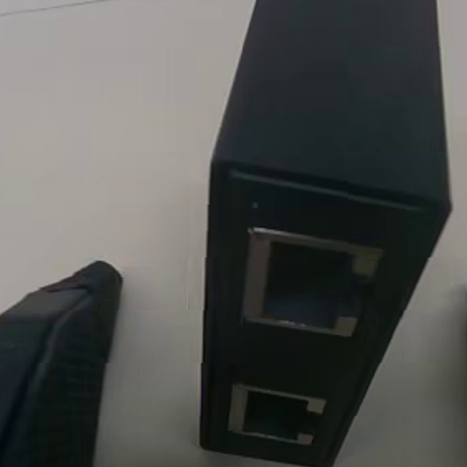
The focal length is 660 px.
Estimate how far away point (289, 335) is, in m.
0.070
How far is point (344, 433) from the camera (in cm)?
8.1
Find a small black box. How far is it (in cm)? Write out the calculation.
Position in the image: (329, 172)
Endpoints: (211, 174), (447, 213)
Size in the image = sqrt((447 - 211)^2 + (213 - 174)^2) = 239 px
Real size ≈ 2.2 cm
Depth = focal length * real size / size in the image = 660 * 2.2 / 239 = 6.1 cm
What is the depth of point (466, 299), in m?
0.103
